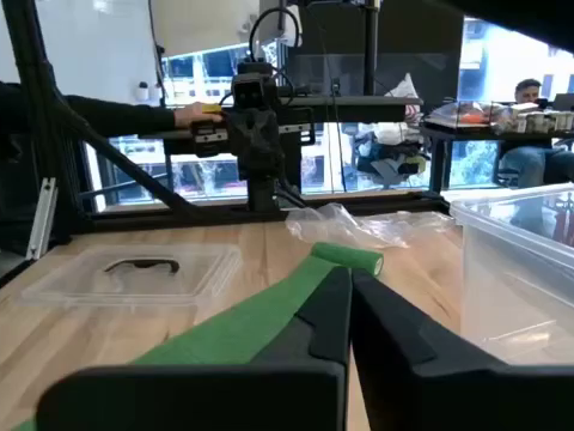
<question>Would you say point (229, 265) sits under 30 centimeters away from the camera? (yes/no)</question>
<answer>No</answer>
